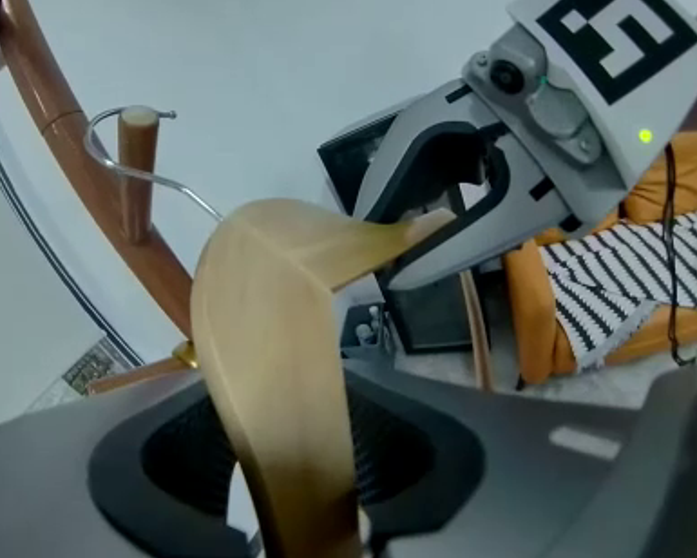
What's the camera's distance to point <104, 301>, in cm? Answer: About 57.9 centimetres.
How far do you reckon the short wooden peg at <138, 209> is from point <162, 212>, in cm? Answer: I'd say 68.4 centimetres.
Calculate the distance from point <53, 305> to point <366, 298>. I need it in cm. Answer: roughly 131.8 centimetres
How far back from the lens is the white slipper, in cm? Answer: There isn't a white slipper in this view.
